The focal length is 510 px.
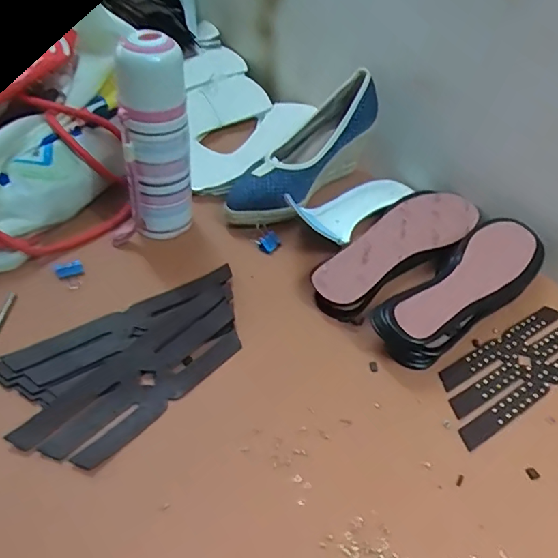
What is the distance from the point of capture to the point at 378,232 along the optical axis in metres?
0.550

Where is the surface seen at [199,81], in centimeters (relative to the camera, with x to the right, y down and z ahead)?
(-10.4, -25.8, 66.7)

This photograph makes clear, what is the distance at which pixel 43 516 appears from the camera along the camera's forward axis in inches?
15.49

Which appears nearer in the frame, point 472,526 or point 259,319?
point 472,526

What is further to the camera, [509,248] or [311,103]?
[311,103]

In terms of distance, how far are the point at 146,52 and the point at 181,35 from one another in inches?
10.63

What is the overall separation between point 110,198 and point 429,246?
1.151 ft

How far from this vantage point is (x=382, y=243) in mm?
540

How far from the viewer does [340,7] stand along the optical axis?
64.2cm

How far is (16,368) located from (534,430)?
1.464 ft

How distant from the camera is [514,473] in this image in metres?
0.411

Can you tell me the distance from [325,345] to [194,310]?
0.128 meters

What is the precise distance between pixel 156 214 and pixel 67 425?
23.1 cm

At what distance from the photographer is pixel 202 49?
71.0 centimetres

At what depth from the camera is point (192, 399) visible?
43.1 cm

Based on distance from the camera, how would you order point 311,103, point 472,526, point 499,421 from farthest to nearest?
point 311,103, point 499,421, point 472,526

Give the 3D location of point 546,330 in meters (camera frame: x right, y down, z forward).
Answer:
(0.267, 0.052, 0.510)

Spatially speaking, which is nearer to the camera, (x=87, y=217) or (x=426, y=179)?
(x=87, y=217)

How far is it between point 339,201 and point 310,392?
262mm

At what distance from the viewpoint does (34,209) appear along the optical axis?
51.0 cm

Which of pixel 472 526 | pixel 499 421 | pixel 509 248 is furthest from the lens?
pixel 509 248

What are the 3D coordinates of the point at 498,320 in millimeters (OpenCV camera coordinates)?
(220, 42, 511)

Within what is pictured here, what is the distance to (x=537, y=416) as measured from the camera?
1.458 ft
